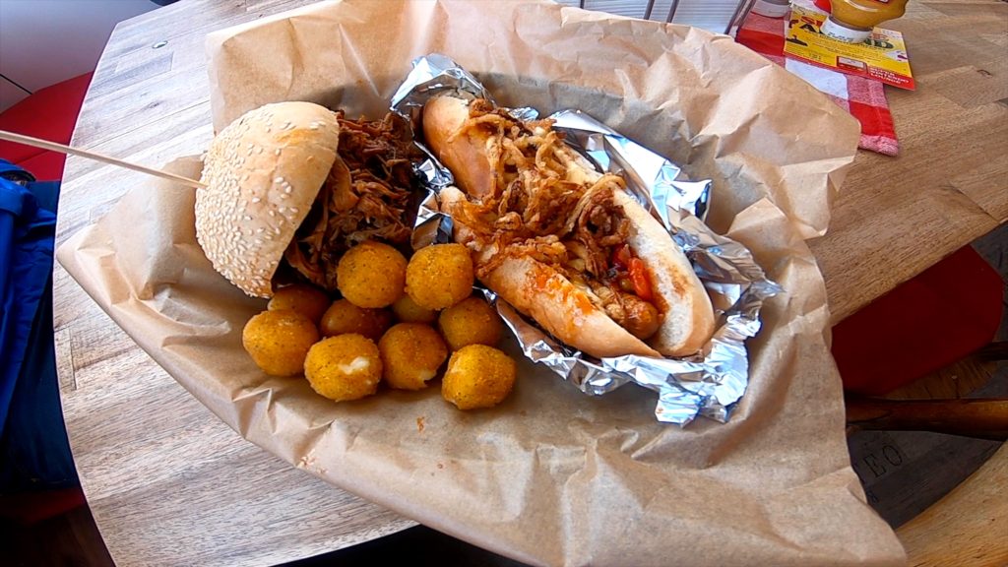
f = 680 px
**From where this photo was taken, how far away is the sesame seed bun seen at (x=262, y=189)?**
Approx. 33.9 cm

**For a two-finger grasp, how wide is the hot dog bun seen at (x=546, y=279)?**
Approx. 8.0 cm

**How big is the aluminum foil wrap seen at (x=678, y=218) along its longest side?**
Approx. 23.2 cm

